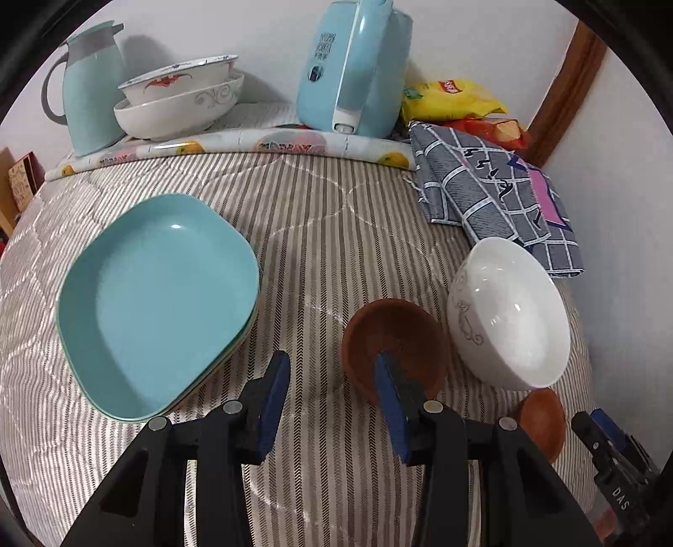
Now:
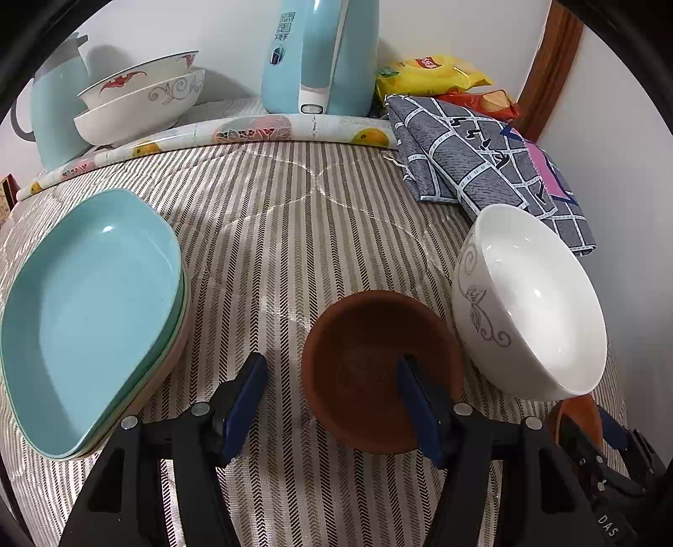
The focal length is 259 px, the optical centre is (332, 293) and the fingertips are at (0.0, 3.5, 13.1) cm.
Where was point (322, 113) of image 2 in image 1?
[353, 133]
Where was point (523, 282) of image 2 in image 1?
[506, 298]
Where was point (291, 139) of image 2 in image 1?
[325, 154]
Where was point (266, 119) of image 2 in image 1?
[304, 135]
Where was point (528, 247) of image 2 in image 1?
[513, 272]
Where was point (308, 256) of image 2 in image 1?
[341, 264]
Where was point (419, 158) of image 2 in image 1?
[433, 185]
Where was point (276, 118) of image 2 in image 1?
[313, 135]
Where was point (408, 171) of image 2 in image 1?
[423, 195]
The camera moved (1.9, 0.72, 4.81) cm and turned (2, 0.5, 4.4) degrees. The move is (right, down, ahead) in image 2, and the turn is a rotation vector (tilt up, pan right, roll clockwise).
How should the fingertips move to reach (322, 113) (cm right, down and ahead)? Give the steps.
Same point in image 1: (353, 133)
Lens distortion: too large to triangulate
Estimated depth ~ 23.6 cm
Right of the camera ~ -1.1 cm
Down from the camera ~ -19.9 cm
From the fingertips = (right, down, depth) - fingertips = (-1.1, -19.9, 23.6) - (0.0, 3.5, 13.1) = (-1.1, -23.4, 10.5) cm
If I closed now, would that point be between the fingertips? no
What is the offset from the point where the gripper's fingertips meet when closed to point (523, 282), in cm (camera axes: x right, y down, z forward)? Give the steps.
Same point in image 1: (506, 298)
Lens distortion: too large to triangulate
Estimated depth ~ 14.5 cm
Right of the camera ~ 13.4 cm
Down from the camera ~ -0.7 cm
From the fingertips = (right, down, depth) - fingertips = (13.4, -0.7, 14.5) - (0.0, 3.5, 13.1) = (13.4, -4.2, 1.4) cm
If I closed now, would that point be between the fingertips? no
